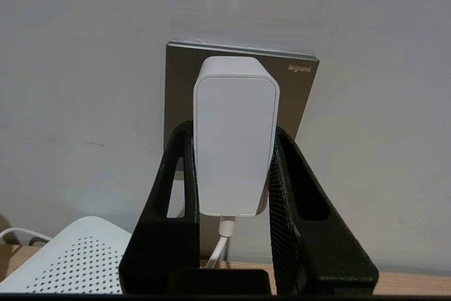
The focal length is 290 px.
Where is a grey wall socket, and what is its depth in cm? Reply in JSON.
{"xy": [303, 95], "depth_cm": 18.0}
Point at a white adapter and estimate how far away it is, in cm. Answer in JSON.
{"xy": [236, 135], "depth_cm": 10.5}
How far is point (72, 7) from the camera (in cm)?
15.9
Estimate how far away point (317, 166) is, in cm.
22.3
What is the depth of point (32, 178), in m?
0.22
